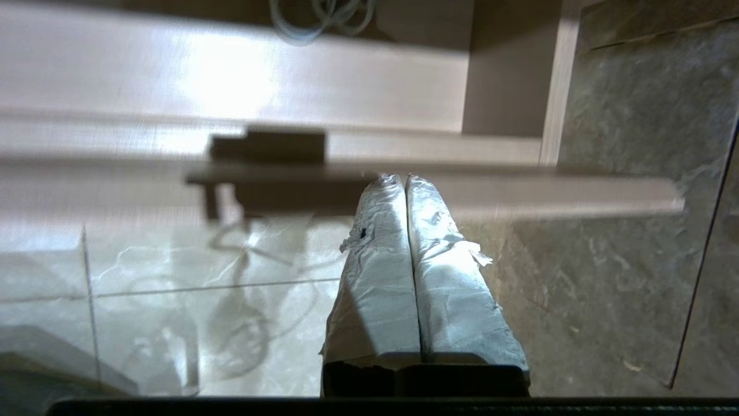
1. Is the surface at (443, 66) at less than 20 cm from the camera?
no
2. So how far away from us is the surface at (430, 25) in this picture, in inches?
The depth is 13.8 in.
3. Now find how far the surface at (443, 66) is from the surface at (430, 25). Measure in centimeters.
approx 4.0 cm
